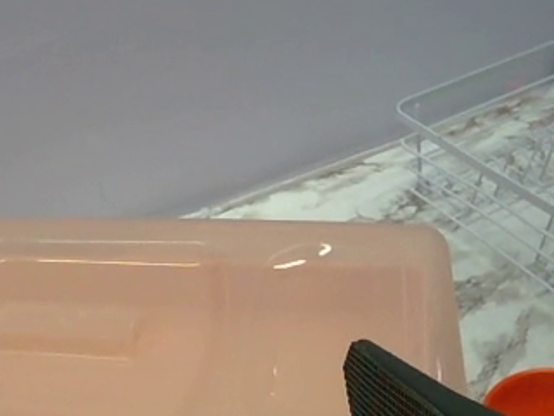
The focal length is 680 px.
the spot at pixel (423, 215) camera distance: 738 mm.
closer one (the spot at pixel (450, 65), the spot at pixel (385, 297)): The spot at pixel (385, 297).
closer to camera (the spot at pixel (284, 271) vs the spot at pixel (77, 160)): The spot at pixel (284, 271).
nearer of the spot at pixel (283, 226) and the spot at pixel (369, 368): The spot at pixel (369, 368).
